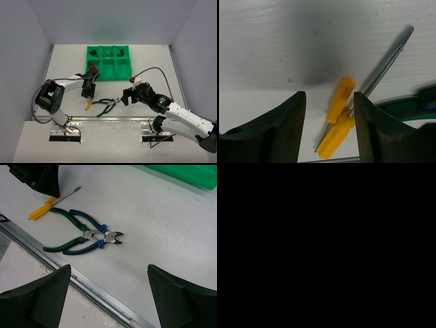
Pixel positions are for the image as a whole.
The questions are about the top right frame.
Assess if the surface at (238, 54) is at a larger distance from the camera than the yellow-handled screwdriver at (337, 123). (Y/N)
N

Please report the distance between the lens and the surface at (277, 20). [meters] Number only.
0.114

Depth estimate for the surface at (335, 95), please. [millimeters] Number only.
159

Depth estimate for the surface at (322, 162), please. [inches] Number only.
9.9

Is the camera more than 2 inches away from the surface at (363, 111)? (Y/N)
Y

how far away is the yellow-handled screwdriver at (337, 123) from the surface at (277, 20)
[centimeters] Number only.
10.4

